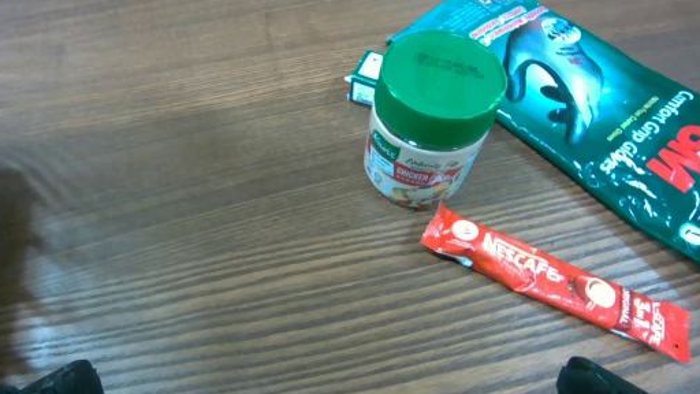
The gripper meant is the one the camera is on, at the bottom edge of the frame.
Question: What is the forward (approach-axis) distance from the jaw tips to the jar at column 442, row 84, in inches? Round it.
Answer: 6 in.

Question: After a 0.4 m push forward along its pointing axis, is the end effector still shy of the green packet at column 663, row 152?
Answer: No.

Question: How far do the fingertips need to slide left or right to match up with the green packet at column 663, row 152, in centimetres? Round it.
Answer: Right: 22 cm.

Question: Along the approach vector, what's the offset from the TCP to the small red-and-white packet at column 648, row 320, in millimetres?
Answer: 124 mm.

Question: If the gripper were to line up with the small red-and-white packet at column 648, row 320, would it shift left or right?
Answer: Right.

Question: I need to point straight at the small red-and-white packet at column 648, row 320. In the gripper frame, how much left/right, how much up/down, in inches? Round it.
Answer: Right: 7 in and down: 3 in.

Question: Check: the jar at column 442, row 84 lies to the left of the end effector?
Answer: No.

